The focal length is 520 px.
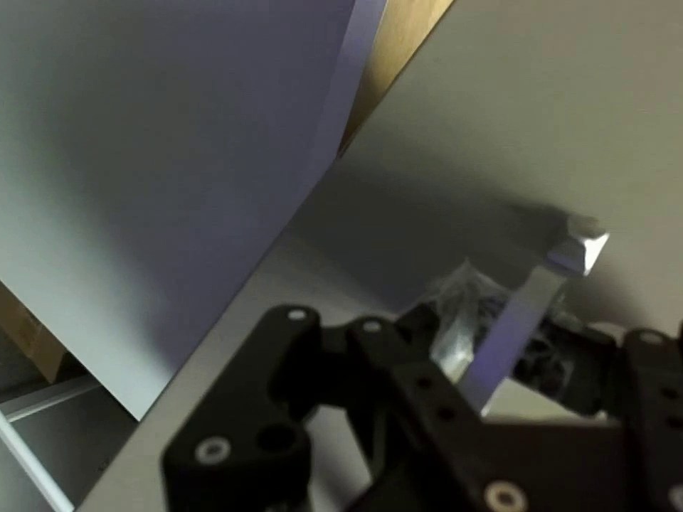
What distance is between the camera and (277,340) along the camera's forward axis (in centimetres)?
12.1

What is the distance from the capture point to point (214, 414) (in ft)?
0.31

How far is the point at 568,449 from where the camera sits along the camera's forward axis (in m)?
0.09

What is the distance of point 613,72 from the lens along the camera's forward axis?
0.17 metres

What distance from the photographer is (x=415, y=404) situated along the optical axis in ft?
0.29

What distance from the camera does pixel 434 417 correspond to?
8.5cm

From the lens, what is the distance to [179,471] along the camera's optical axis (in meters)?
0.08

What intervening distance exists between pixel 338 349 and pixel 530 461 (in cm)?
5.3

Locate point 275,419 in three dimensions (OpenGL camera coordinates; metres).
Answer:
(-0.012, -0.029, -0.093)

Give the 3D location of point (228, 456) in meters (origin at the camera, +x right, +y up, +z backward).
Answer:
(-0.018, -0.032, -0.084)

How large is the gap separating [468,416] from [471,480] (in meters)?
0.02

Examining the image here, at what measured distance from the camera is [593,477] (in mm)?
81

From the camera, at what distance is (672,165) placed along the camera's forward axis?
6.55 inches

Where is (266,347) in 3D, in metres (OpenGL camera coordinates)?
(-0.017, -0.021, -0.119)
